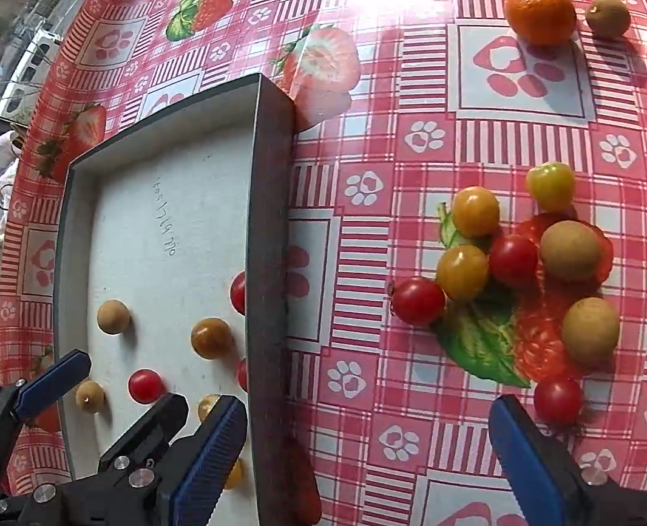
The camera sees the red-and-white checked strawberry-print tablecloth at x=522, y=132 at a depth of 0.15 m.
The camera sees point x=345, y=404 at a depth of 0.17 m.
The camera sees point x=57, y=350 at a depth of 0.24 m.
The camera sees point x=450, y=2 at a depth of 0.17 m.
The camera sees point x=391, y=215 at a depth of 0.17 m.
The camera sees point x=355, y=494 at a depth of 0.16 m.
